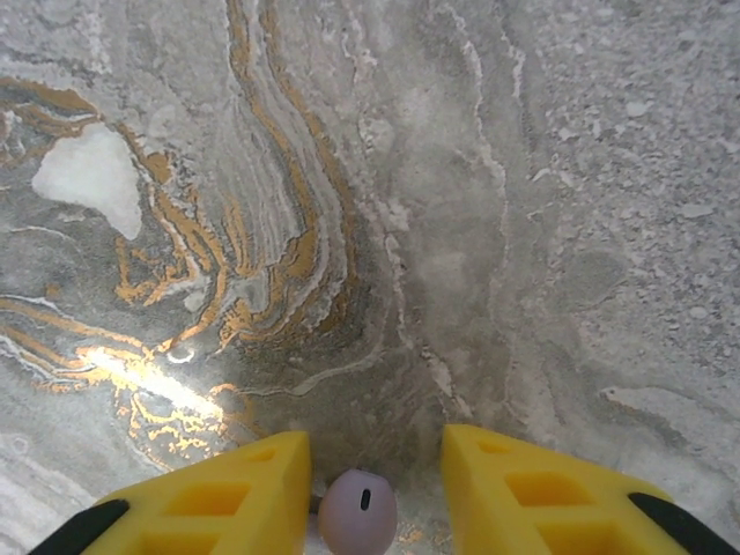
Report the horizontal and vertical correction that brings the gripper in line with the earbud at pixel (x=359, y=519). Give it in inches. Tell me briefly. Roughly 0.1 inches left and 0.3 inches down.
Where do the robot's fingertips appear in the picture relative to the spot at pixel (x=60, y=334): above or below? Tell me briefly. In the picture, the robot's fingertips are below the spot at pixel (x=60, y=334).
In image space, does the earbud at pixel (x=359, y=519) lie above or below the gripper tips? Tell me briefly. In the image, the earbud at pixel (x=359, y=519) is below the gripper tips.
